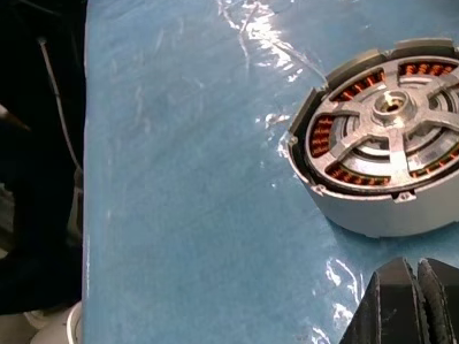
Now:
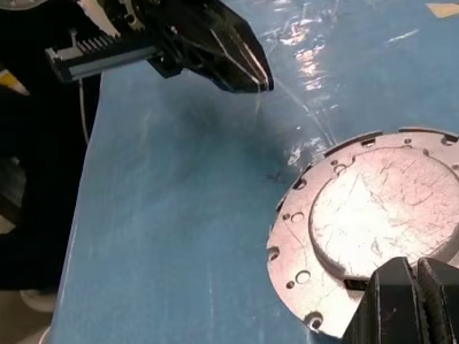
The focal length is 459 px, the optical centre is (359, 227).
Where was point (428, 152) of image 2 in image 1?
moved
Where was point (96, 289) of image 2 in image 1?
[120, 245]
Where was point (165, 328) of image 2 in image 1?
[195, 265]
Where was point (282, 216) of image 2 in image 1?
moved
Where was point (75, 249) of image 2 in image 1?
[92, 215]
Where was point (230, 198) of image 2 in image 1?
[236, 145]
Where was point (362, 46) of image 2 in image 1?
out of view
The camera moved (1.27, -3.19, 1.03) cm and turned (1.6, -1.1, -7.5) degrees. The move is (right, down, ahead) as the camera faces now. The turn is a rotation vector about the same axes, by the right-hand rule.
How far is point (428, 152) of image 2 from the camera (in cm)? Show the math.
Match in image 1: it moved, so can't triangulate
Estimated depth ~ 18.2 cm
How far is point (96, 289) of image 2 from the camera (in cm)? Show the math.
Match in image 1: (120, 245)
Lens distortion: small
With the camera's turn undone = (120, 245) rotated by (-1.6, 1.1, 7.5) degrees = (130, 227)
Disparity in y = 227 - 289 = -62 px
Pixels from centre = 227 - 227 = 0 px
Depth = (focal length * move down - pixels from centre * move ahead) / disparity = (459 * (-3.19) - 0 * 1.03) / (-62) = (-1464.21 - 0) / (-62) = -1464.21 / (-62) = 23.6 cm
